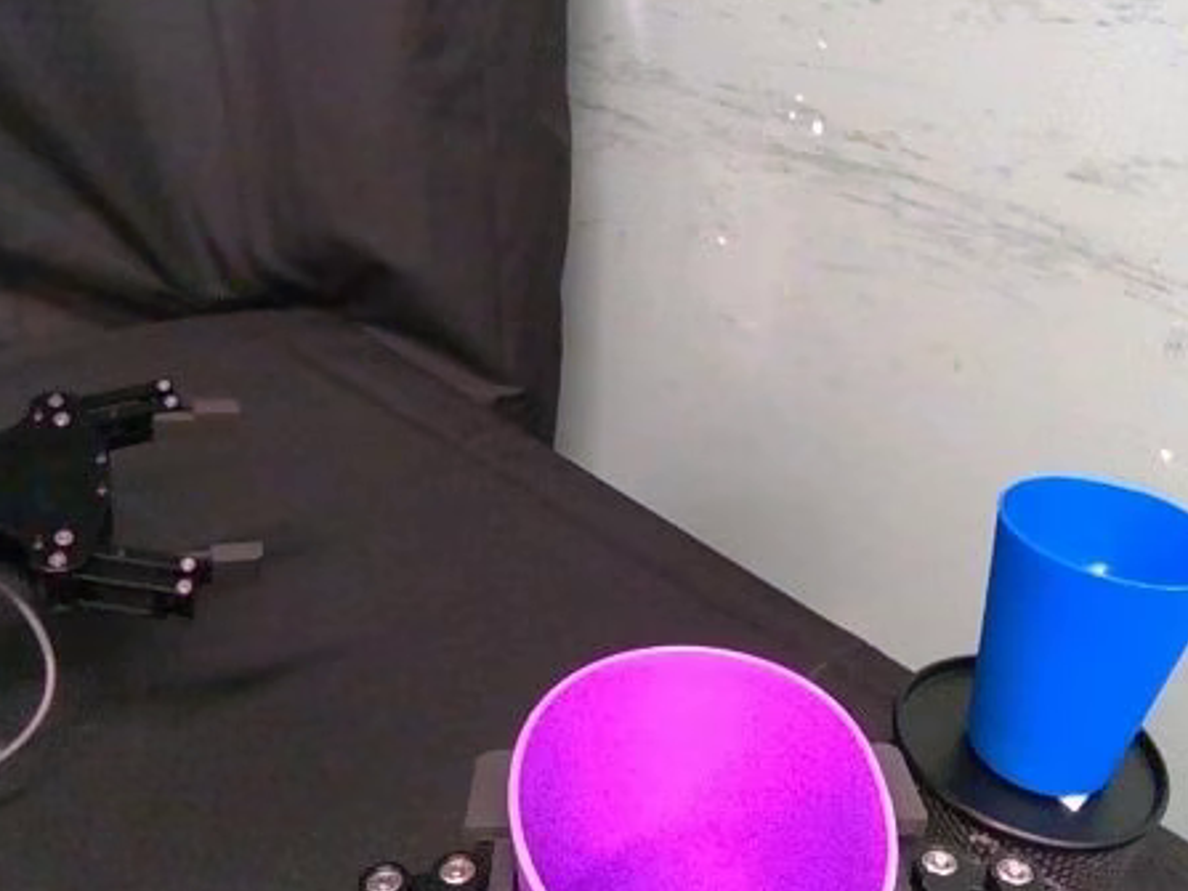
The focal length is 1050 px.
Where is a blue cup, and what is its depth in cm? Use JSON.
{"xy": [1106, 581], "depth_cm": 26.9}
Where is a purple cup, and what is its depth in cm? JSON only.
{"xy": [700, 807], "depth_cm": 16.8}
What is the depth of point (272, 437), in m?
0.672
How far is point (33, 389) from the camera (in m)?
0.711
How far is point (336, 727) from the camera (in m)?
0.449
